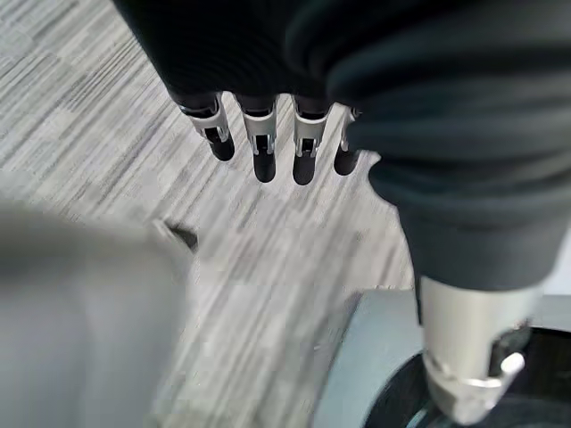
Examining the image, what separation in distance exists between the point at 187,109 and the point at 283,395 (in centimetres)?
61.8

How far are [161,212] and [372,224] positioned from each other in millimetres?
509

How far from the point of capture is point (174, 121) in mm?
601

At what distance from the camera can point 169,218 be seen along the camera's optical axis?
1.860ft

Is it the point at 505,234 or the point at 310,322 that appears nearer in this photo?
the point at 505,234

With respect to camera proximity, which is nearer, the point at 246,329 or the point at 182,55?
the point at 182,55

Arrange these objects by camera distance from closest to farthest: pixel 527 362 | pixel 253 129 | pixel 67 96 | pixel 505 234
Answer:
pixel 505 234
pixel 253 129
pixel 527 362
pixel 67 96

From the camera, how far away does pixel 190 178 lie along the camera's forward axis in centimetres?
59.4

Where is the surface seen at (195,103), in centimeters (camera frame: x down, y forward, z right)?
(-4.8, 10.6, -3.6)

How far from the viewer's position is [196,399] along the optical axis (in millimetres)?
533

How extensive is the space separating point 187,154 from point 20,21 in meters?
0.400

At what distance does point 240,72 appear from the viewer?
72 mm

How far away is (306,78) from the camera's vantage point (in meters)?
0.071

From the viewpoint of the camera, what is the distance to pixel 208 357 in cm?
55.0

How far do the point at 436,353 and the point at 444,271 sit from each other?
1.02 inches

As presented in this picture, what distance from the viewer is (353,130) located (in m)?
0.064

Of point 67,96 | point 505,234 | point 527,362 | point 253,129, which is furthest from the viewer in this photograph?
point 67,96

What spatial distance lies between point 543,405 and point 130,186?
2.230 ft

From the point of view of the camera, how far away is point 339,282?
0.675m

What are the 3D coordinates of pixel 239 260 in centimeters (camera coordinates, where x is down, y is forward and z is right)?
(6.6, 60.1, -11.2)

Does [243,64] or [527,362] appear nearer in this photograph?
[243,64]

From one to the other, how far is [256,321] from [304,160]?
494 mm

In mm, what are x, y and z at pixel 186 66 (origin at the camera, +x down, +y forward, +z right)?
(-43, 74, -28)
